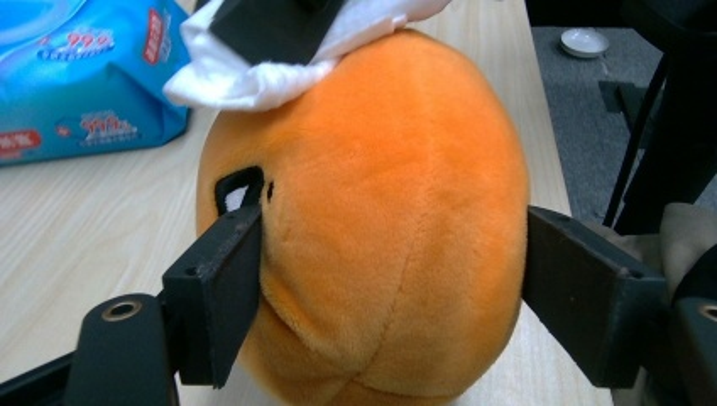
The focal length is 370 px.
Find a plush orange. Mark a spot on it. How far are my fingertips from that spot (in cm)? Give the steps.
Where the fingertips would meet: at (389, 227), depth ≈ 11.4 cm
Plush orange: at (386, 156), depth ≈ 7.5 cm
Forward = object depth - fingertip depth = 7.5 - 11.4 = -3.9 cm
Right of the fingertips ≈ -0.4 cm
Down from the fingertips ≈ -1.7 cm
Total distance = sqrt(forward^2 + right^2 + down^2) = sqrt((-3.9)^2 + (-0.4)^2 + (-1.7)^2) = 4.3 cm
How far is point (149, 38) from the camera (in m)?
0.227
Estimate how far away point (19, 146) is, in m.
0.223
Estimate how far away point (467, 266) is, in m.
0.074
